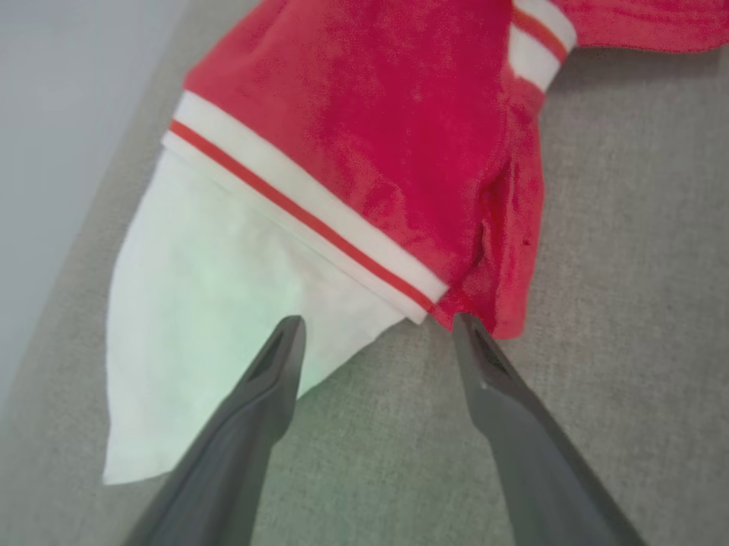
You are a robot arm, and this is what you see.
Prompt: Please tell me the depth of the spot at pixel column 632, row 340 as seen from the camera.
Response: 4.3 inches

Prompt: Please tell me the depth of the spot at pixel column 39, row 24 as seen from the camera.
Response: 12.2 inches

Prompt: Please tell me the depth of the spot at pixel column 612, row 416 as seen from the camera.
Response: 4.2 inches

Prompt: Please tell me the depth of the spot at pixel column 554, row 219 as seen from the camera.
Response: 4.9 inches

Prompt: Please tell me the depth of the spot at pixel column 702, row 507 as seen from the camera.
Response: 3.7 inches

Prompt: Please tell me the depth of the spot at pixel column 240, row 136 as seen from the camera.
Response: 4.7 inches

